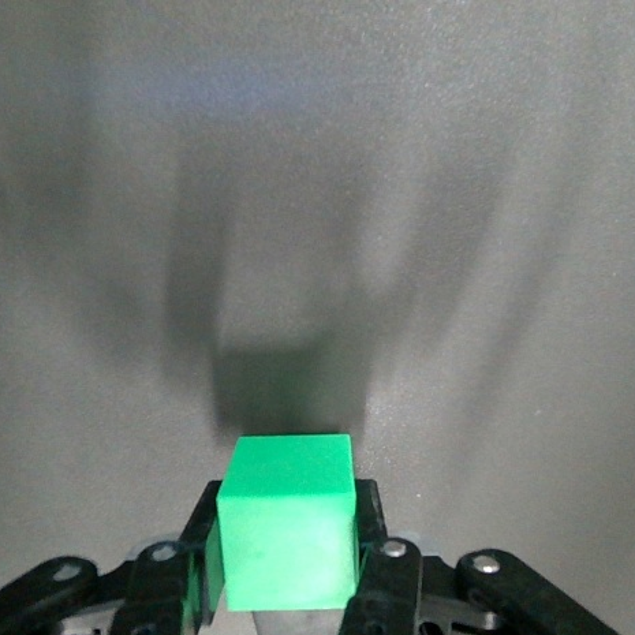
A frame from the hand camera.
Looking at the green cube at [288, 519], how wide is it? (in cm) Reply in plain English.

From the image, the width of the green cube at [288, 519] is estimated at 3.5 cm.

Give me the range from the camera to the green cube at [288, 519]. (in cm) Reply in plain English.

Seen from the camera, the green cube at [288, 519] lies at a depth of 13.6 cm.

